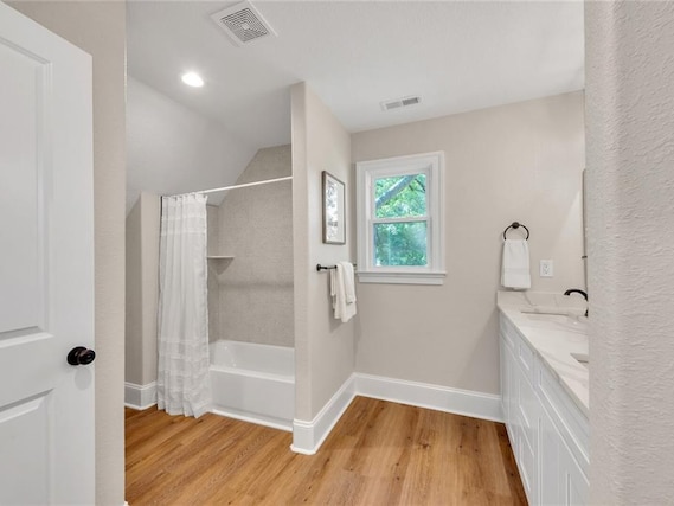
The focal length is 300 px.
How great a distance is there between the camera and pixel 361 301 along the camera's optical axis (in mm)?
2813

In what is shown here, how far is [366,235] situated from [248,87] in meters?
1.51

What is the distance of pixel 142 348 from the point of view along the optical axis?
2549 millimetres

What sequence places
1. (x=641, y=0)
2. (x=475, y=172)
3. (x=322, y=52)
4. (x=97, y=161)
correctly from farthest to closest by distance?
(x=475, y=172) → (x=322, y=52) → (x=97, y=161) → (x=641, y=0)

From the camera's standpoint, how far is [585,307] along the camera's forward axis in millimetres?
2114

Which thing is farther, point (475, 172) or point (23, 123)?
point (475, 172)

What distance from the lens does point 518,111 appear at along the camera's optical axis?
92.0 inches

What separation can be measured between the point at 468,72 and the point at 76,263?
231cm

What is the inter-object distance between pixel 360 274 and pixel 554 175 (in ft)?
5.51

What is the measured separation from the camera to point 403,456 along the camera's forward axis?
194cm

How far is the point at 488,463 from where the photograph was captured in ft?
6.12

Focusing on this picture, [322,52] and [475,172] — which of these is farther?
[475,172]

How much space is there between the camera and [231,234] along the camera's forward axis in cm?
325

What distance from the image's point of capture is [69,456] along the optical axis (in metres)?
0.99

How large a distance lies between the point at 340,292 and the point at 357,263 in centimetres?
59

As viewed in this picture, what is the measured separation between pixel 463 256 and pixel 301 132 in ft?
5.27

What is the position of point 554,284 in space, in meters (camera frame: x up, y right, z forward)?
(-0.24, 1.61, 2.25)

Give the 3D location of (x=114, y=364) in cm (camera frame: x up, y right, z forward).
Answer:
(-47, -94, 125)

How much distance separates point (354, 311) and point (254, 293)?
121 centimetres

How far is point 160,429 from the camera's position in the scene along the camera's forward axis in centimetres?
220

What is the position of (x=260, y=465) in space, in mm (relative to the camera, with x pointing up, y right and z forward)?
(-1308, -476, 1842)

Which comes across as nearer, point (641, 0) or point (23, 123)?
point (641, 0)

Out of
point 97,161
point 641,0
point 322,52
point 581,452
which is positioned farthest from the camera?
point 322,52
